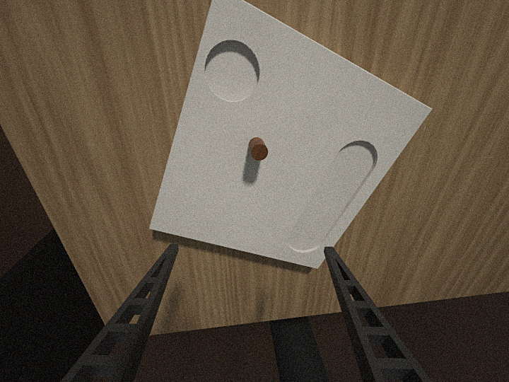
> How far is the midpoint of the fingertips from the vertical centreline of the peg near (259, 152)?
roughly 4.5 cm
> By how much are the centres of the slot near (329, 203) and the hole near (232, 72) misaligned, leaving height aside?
roughly 12.2 cm
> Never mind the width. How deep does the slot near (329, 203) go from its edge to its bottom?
roughly 0.3 cm
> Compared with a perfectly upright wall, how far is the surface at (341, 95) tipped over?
roughly 90 deg
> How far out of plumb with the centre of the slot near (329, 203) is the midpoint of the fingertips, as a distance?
roughly 7.1 cm
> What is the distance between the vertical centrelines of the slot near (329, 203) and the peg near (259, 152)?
roughly 8.0 cm
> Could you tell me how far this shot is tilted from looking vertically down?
roughly 29 deg
